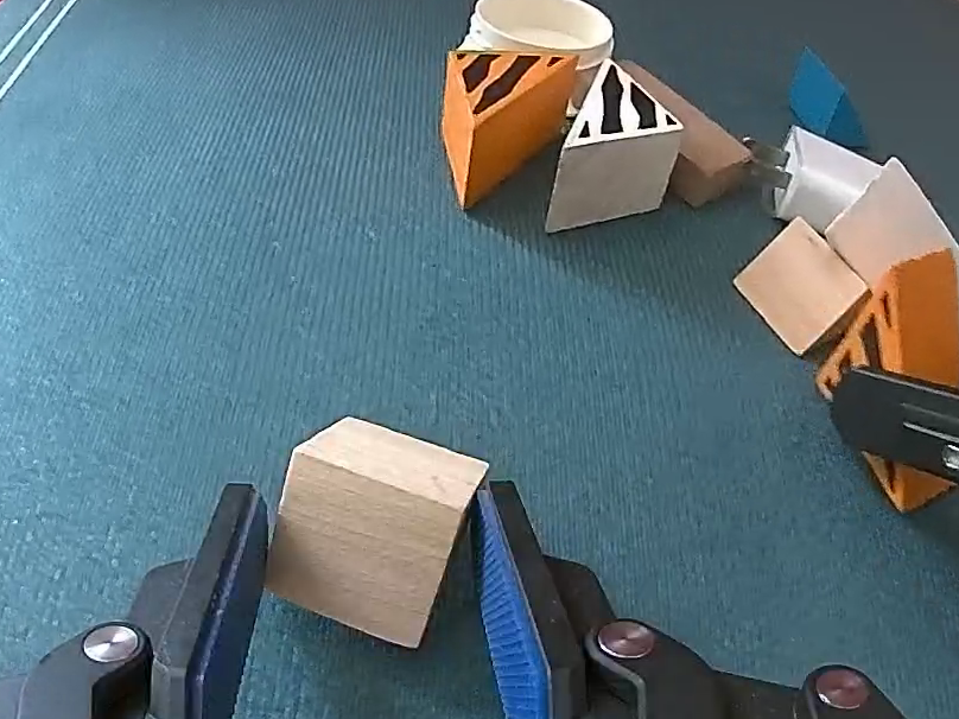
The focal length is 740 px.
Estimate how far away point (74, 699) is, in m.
0.065
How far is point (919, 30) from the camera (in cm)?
33.9
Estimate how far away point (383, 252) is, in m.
0.194
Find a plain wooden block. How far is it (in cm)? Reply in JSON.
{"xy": [374, 504], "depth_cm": 11.4}
